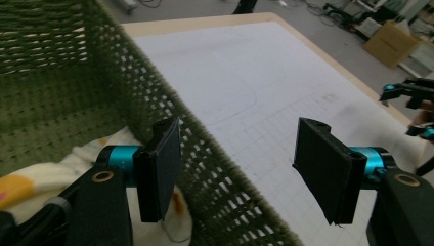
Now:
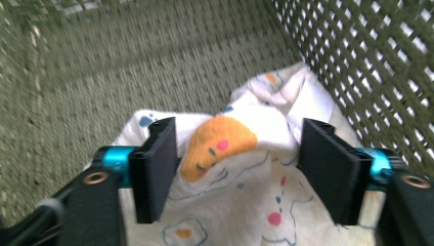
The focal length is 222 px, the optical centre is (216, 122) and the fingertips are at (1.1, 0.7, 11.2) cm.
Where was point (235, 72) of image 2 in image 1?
[72, 141]
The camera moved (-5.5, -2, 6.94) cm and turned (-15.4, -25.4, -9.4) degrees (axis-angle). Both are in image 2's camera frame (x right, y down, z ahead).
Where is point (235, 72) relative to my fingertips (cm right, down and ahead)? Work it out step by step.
In image 1: (72, 141)
Lens distortion: small
With the camera's turn undone = (72, 141) rotated by (15.4, 25.4, 9.4) degrees = (188, 69)
Parallax in x = 188 - 235 = -47 px
Pixels from centre = 188 - 216 = -28 px
Depth = (focal length * move right - pixels from centre * move ahead) / parallax = (222 * (-5.5) - (-28) * 6.94) / (-47) = (-1221 - (-194.32)) / (-47) = -1026.68 / (-47) = 21.8 cm
Right of the camera = (x - centre x) * depth / focal length = (235 - 216) * 21.8 / 222 = 1.9 cm
Down from the camera = (y - centre y) * depth / focal length = (72 - 122) * 21.8 / 222 = -4.9 cm
Offset = (right, down, depth) - fingertips = (1.9, -4.9, 21.8) - (1.1, 0.7, 11.2) = (0.8, -5.6, 10.6) cm
Is that point where the fingertips would close? no
